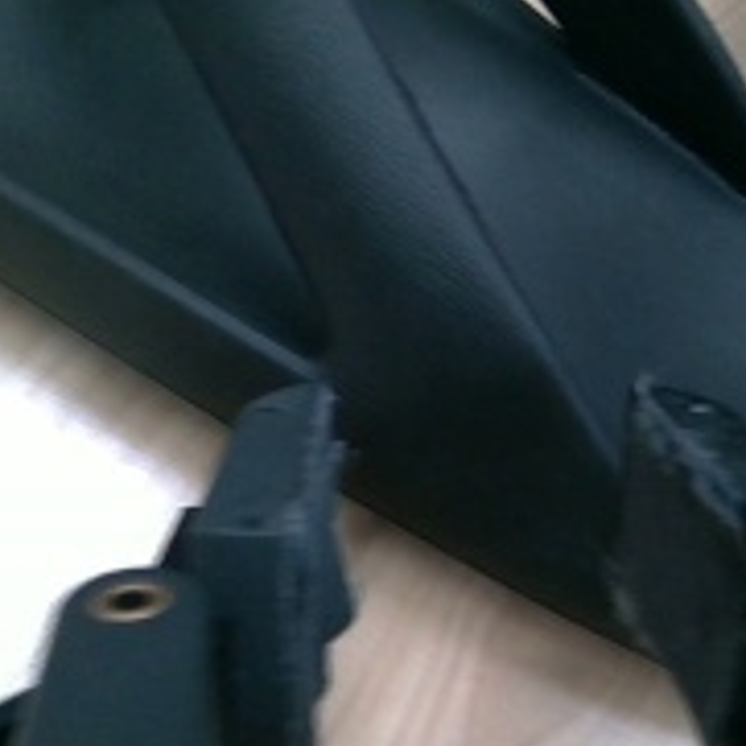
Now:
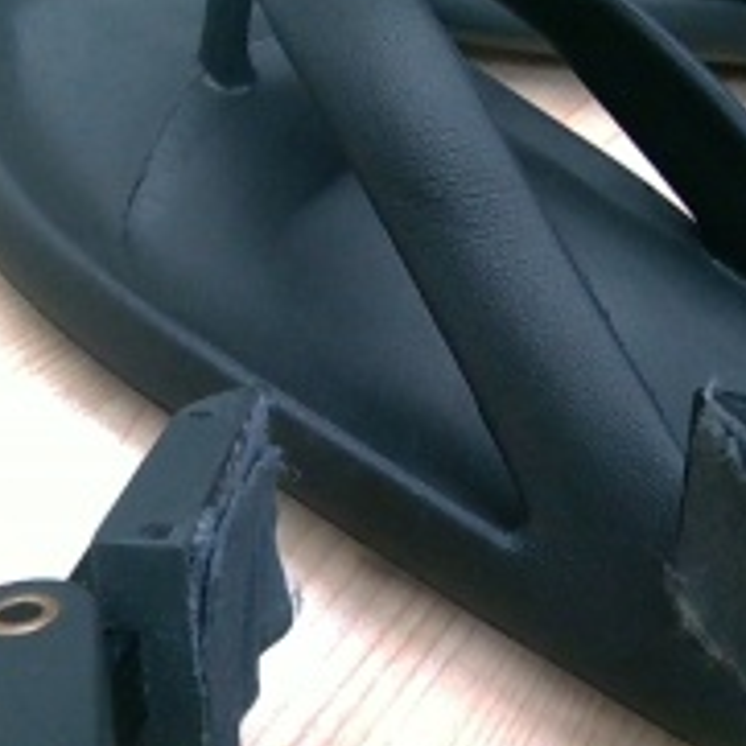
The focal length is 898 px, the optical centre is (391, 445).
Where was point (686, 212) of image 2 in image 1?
[546, 15]
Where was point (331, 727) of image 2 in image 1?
hidden
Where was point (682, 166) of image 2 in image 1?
out of view
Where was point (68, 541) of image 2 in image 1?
out of view
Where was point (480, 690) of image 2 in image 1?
hidden
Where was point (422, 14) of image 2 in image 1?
out of view
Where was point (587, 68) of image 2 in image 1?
out of view
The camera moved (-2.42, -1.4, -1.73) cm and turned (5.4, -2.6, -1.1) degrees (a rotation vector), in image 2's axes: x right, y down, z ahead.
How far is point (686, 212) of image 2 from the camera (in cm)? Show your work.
Same point in image 1: (546, 15)
Lens distortion: small
With the camera's turn undone = (546, 15) rotated by (-5.4, 2.6, 1.1) degrees = (589, 115)
Disparity in x = 589 - 686 = -97 px
Pixels from centre = 589 - 391 = 198 px
Depth = (focal length * move right - pixels from centre * move ahead) / disparity = (898 * (-2.42) - 198 * (-1.73)) / (-97) = (-2173.16 - (-342.54)) / (-97) = -1830.62 / (-97) = 18.9 cm
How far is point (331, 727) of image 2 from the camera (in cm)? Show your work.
Same point in image 1: hidden, so can't triangulate
Depth: about 15.2 cm
